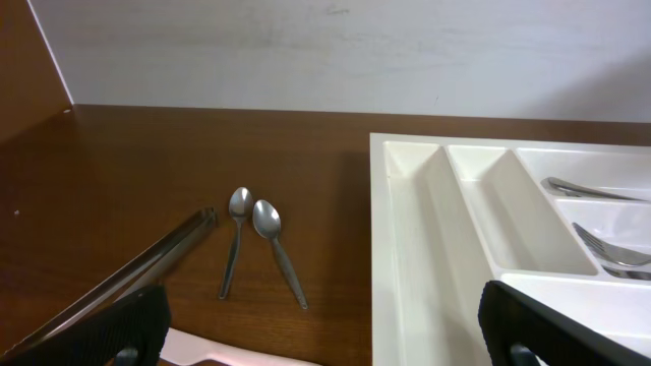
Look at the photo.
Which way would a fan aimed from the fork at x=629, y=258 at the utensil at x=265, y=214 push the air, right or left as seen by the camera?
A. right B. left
B
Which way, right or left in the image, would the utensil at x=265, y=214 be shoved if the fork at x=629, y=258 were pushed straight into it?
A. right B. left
B
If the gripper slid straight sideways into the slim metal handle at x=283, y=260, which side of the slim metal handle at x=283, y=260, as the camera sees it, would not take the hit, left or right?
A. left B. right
A
